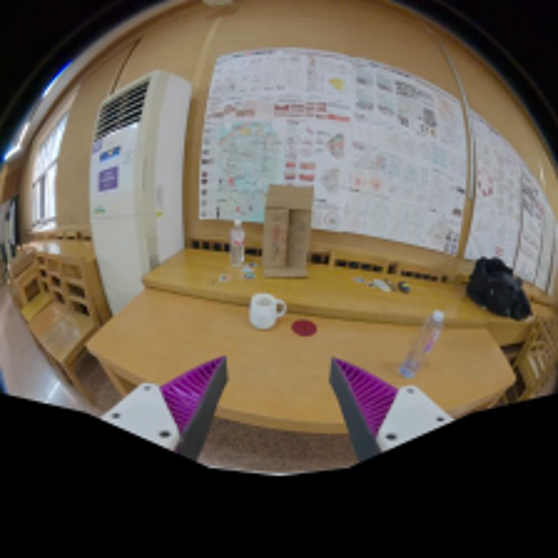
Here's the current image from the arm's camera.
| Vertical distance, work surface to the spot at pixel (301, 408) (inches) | 0.0 |
